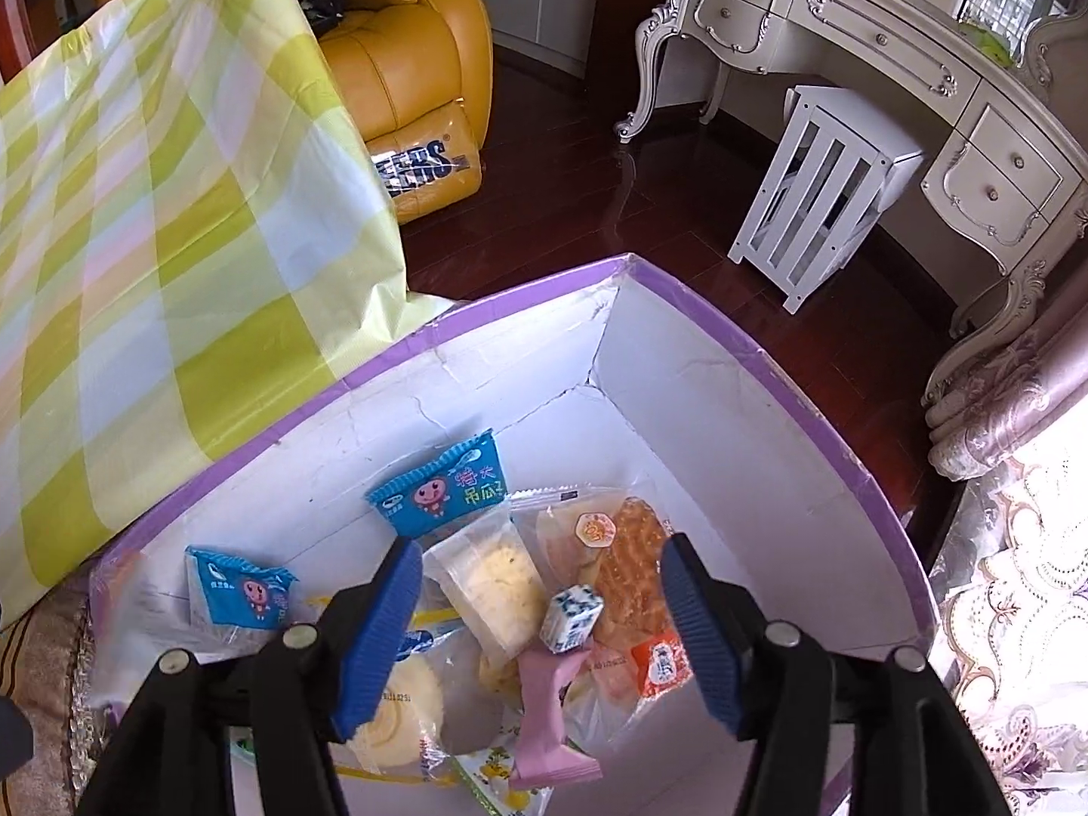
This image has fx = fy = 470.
Question: Which way should the wrist shift in the image, right or left, to go from hovering above the white slatted stool at (824, 196) to hovering above the blue cartoon packet at (443, 496)?
Answer: left

Question: Which way does the white slatted stool at (824, 196) slide in the picture if it's pulled toward the pink packet at (545, 718), right or left?
Answer: left

Question: In a depth map where nearer surfaces are rendered brighter, which of the pink packet at (545, 718) or the white slatted stool at (824, 196) would appear brighter?
Answer: the pink packet

